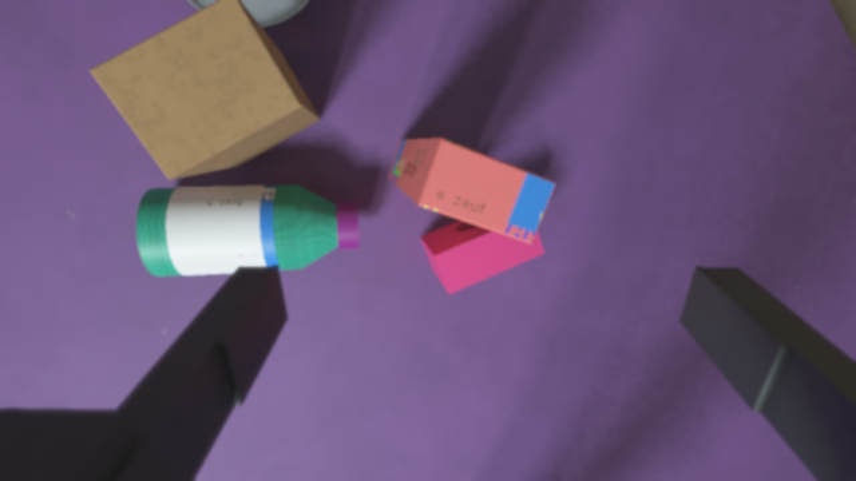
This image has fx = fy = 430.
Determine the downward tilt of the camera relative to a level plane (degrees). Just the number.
74
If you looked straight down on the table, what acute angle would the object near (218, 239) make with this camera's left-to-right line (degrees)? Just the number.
0
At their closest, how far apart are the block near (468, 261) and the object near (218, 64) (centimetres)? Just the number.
11
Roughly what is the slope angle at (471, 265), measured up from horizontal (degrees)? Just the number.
0
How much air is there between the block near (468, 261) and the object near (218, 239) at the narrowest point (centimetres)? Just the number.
4
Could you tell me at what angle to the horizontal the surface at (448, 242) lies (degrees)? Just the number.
89
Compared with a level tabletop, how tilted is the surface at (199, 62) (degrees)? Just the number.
0
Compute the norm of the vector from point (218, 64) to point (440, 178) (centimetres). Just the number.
10
